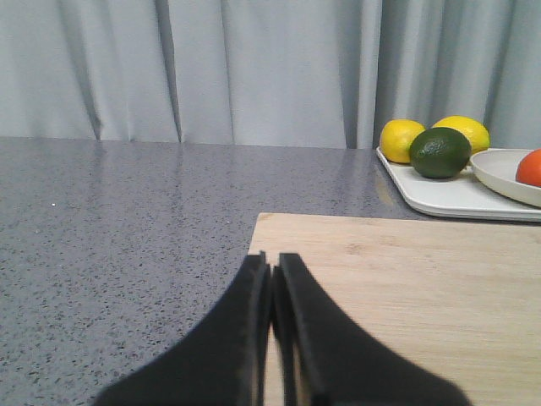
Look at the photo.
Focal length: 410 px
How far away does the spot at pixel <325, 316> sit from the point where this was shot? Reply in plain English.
Looking through the camera, the spot at pixel <325, 316> is about 83mm away.
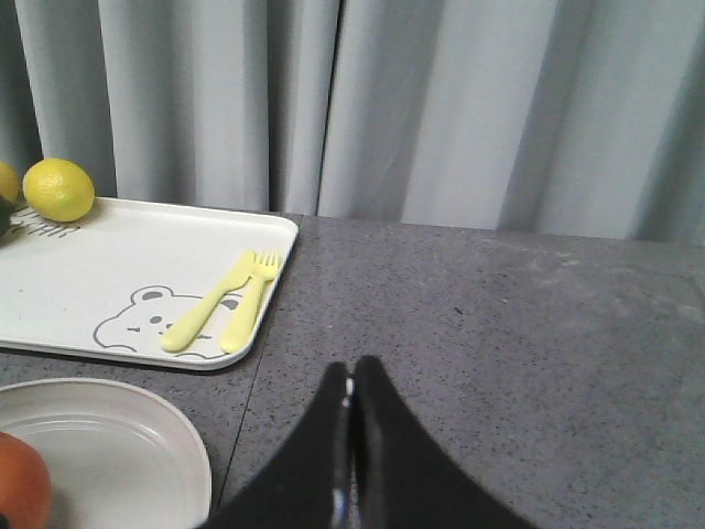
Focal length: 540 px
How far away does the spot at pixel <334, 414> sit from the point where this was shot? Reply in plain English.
Looking through the camera, the spot at pixel <334, 414> is about 89mm away.
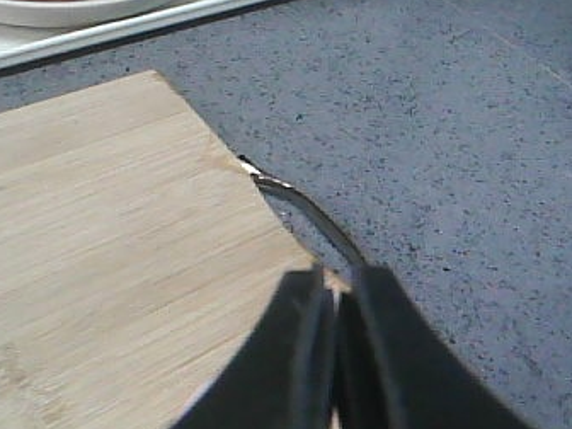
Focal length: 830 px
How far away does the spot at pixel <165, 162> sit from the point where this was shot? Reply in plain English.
Looking through the camera, the spot at pixel <165, 162> is about 354mm away.
